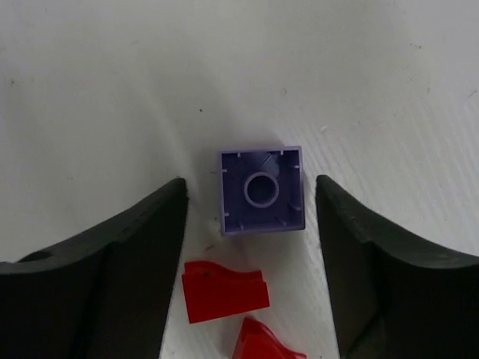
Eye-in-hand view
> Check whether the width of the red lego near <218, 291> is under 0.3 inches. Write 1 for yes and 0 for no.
0
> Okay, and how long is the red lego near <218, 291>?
I'd guess 1.2 inches.
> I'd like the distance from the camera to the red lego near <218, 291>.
That's 5.5 inches.
